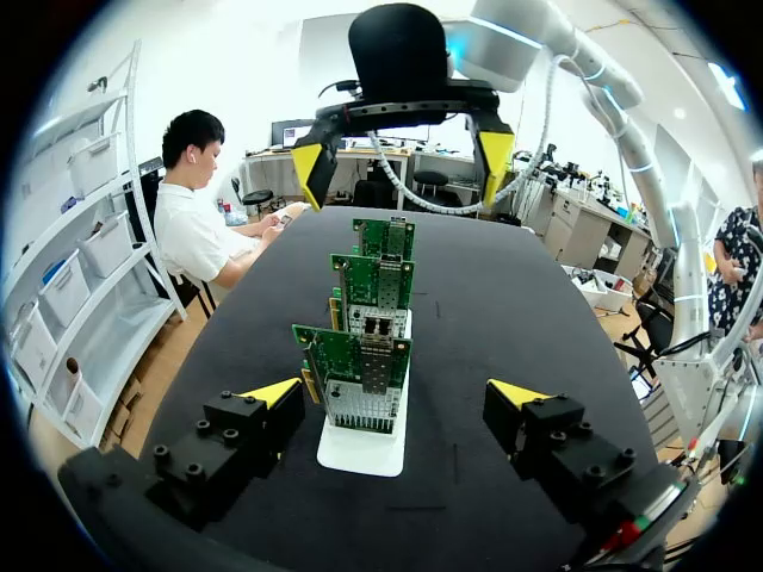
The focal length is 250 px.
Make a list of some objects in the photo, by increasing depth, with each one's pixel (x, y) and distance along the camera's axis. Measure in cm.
- green circuit board: [336, 355]; 13.8 cm
- green circuit board: [385, 281]; 19.1 cm
- green circuit board: [395, 236]; 24.8 cm
- white plastic bin: [593, 292]; 147.2 cm
- black office chair: [255, 198]; 199.3 cm
- black stool: [425, 179]; 217.6 cm
- computer monitor: [292, 135]; 223.5 cm
- computer monitor: [421, 132]; 233.8 cm

